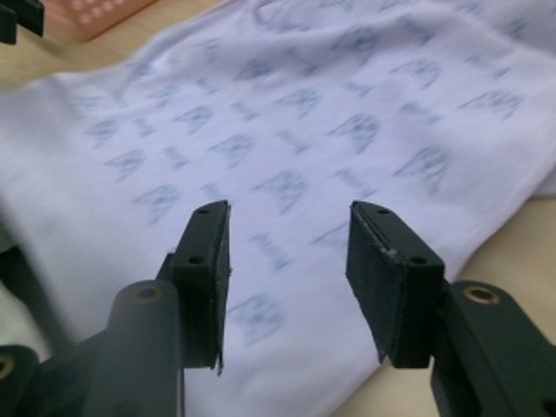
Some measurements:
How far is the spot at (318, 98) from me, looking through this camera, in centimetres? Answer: roughly 27.1 centimetres
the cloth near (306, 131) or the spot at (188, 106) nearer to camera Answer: the cloth near (306, 131)
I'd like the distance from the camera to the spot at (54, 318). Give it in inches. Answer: roughly 9.7 inches
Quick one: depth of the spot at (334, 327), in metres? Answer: roughly 0.171 metres
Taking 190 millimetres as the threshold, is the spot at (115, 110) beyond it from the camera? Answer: yes
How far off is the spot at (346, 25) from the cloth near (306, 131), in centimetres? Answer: roughly 12.6 centimetres
